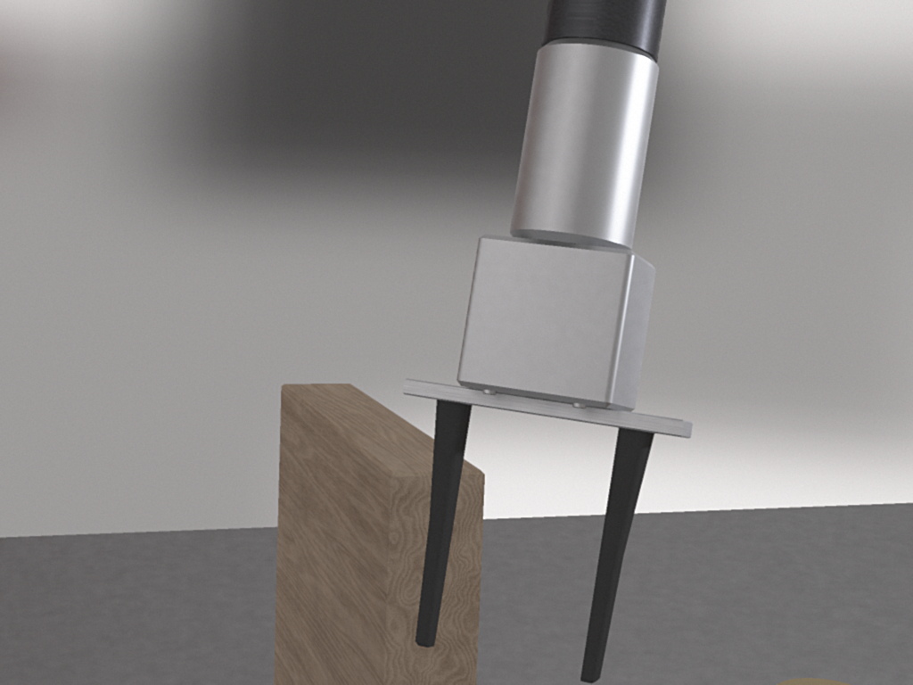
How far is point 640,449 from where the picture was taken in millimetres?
521

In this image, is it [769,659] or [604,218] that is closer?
[604,218]

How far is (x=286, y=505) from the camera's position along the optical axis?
2.18 meters

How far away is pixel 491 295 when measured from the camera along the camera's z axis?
0.53m

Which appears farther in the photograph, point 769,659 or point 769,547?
point 769,547

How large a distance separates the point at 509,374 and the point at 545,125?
0.09 m

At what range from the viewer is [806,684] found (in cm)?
89.1

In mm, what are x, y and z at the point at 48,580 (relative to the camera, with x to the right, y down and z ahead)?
(-1232, 718, 4451)

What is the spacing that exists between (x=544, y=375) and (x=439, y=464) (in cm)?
5.6

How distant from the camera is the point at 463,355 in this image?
1.747 ft

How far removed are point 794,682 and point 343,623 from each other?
1.01 meters

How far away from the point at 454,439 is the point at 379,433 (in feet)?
4.29

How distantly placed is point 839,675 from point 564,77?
3.62 metres

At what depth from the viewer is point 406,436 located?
183.6 cm

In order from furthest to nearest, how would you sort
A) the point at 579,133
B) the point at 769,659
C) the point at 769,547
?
the point at 769,547 → the point at 769,659 → the point at 579,133

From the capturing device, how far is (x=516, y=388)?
0.52 metres

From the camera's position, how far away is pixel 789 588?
467.9 centimetres

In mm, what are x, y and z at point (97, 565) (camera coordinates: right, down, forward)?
(-1126, 701, 4623)

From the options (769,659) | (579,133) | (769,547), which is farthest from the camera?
(769,547)

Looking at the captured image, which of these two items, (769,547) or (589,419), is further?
(769,547)

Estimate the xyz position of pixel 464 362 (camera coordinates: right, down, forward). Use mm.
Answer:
(3, 7, 532)

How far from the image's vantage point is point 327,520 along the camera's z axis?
191.8 centimetres

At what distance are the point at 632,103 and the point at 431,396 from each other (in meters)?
0.13
